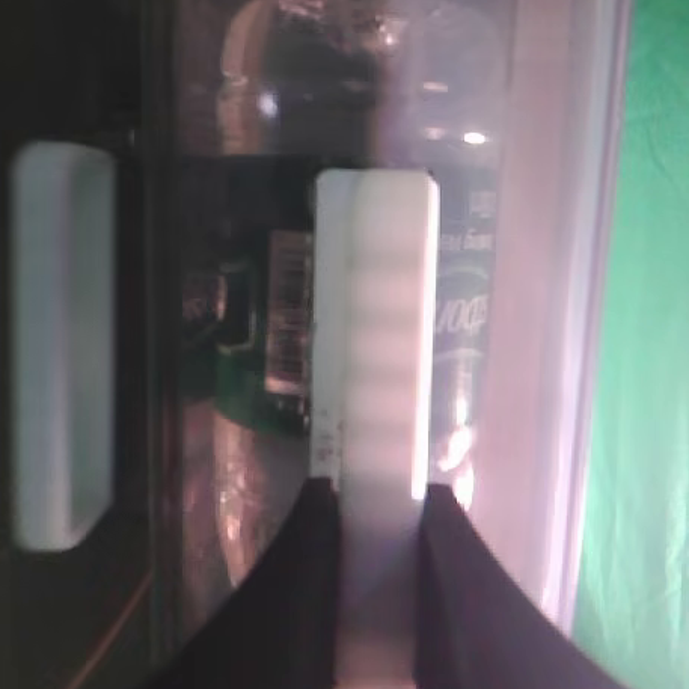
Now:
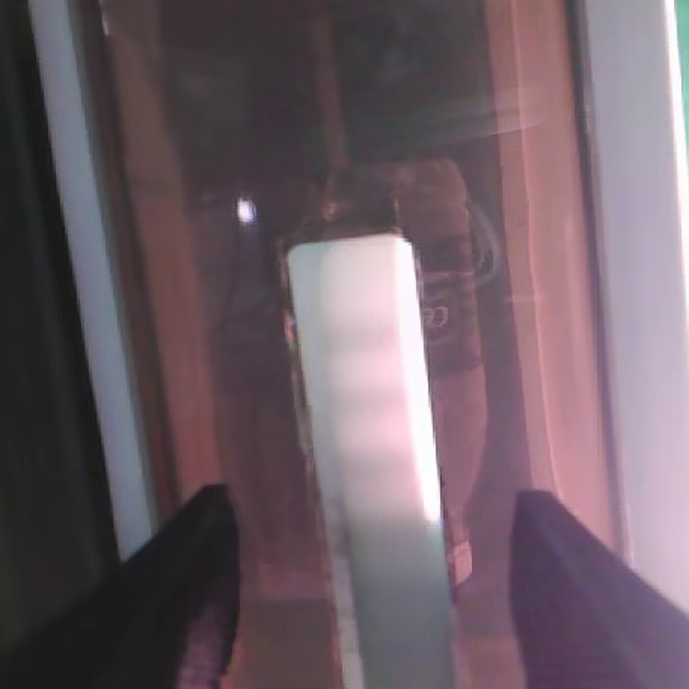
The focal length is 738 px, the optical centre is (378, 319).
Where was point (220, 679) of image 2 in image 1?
on the gripper
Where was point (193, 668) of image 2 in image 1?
on the gripper
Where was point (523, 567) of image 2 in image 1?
on the gripper
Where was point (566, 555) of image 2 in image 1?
on the gripper
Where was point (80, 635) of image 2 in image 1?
on the gripper
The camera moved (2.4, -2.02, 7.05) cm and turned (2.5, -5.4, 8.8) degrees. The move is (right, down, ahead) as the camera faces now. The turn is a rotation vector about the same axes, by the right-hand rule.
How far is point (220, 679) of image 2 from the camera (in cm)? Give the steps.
Same point in image 1: it moves with the camera, so can't triangulate
Depth by eye ≈ 10.8 cm
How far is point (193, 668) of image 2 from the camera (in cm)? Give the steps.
Same point in image 1: it moves with the camera, so can't triangulate
Depth by eye ≈ 9.2 cm
